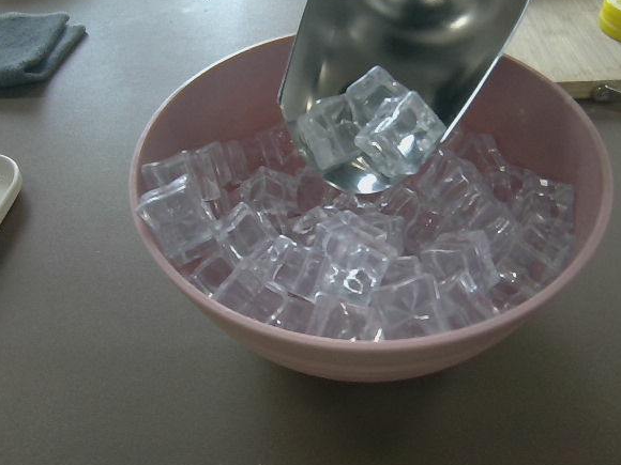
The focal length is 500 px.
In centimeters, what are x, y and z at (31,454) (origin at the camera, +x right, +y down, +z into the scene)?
(-12.9, 10.3, 23.3)

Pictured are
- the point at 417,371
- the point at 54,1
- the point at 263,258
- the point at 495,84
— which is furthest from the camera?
the point at 54,1

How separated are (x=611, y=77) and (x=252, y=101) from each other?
0.279 meters

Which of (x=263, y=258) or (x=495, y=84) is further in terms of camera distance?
(x=495, y=84)

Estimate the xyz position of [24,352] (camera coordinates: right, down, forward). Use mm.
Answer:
(-151, 63, 267)

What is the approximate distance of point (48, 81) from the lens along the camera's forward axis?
43.9cm

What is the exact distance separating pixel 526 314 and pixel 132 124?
1.090 ft

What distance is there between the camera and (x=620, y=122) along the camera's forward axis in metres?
0.359

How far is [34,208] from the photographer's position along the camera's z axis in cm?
33.7

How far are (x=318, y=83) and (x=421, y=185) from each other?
74mm

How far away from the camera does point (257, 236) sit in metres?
0.224

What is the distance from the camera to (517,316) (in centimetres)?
15.3

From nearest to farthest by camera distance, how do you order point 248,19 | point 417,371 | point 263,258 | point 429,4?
1. point 417,371
2. point 263,258
3. point 429,4
4. point 248,19

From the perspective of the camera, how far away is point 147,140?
0.708ft

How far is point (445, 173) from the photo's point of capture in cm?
24.7

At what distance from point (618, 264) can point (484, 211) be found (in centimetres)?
11.3

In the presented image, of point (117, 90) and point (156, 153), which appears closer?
point (156, 153)

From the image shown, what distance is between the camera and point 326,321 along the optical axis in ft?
0.628

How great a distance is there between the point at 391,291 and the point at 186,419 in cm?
12.1

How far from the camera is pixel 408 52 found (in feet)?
0.791

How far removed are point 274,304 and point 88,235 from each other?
17.6 centimetres

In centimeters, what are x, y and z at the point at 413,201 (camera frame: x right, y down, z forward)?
(5.2, -1.6, 24.8)

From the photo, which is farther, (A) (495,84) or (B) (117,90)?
(B) (117,90)
